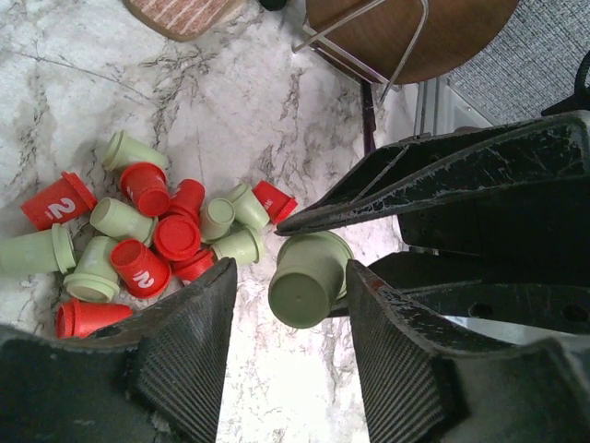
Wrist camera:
> Find the distance between the bench located at [139, 102] and the coffee capsules located at [176, 236].
Options: 1.405 m | 0.672 m | 0.322 m | 0.154 m
0.154 m
> Which is closer: the bench located at [139, 102], the point at [553, 161]?
Options: the point at [553, 161] | the bench located at [139, 102]
the point at [553, 161]
> What's the range from the camera to the point at [444, 393]?
Options: 0.129 m | 0.201 m | 0.083 m | 0.054 m
0.054 m
